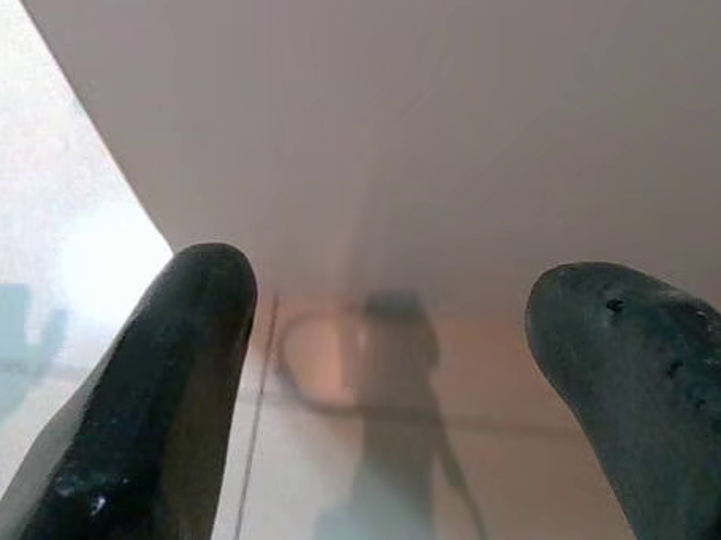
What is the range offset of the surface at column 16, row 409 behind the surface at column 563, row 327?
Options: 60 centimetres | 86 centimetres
60 centimetres
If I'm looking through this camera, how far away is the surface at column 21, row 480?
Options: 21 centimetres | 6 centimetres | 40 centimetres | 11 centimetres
6 centimetres
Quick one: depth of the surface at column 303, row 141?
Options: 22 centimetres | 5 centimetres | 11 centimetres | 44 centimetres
44 centimetres
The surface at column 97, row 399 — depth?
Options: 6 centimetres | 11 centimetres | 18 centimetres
6 centimetres
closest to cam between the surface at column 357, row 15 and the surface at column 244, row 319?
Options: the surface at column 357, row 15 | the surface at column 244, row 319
the surface at column 244, row 319
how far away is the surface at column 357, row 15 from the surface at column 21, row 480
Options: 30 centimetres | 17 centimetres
30 centimetres
